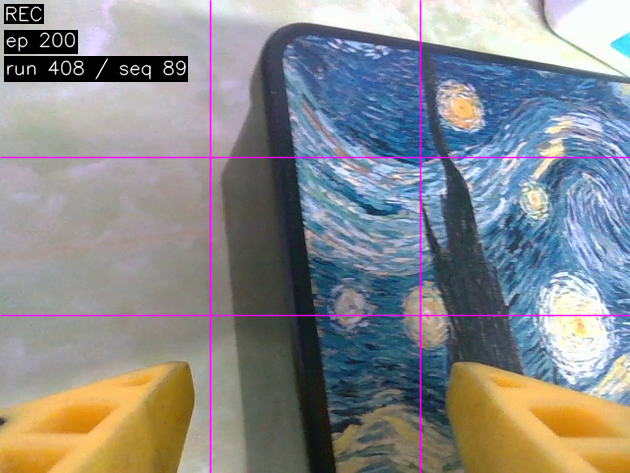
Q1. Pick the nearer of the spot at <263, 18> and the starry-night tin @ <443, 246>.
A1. the starry-night tin @ <443, 246>

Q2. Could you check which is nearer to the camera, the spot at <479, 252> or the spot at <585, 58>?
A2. the spot at <479, 252>

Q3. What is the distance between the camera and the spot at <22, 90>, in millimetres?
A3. approximately 146 mm

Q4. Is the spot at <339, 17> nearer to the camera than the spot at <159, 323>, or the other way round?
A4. the spot at <159, 323>

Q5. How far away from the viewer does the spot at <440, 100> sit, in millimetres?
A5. approximately 111 mm

